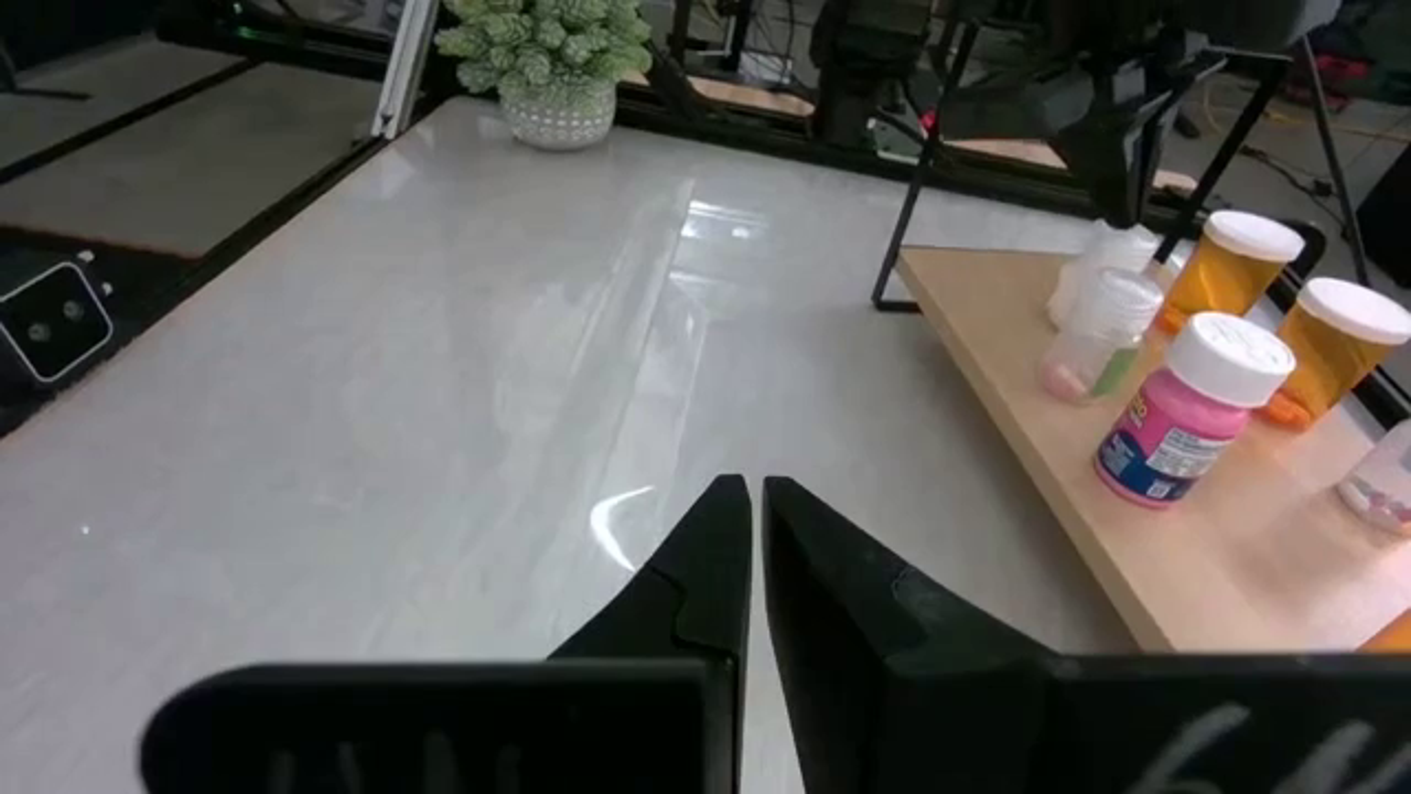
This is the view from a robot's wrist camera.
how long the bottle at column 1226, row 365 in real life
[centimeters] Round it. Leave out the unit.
9

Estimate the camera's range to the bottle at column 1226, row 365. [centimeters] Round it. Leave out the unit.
26

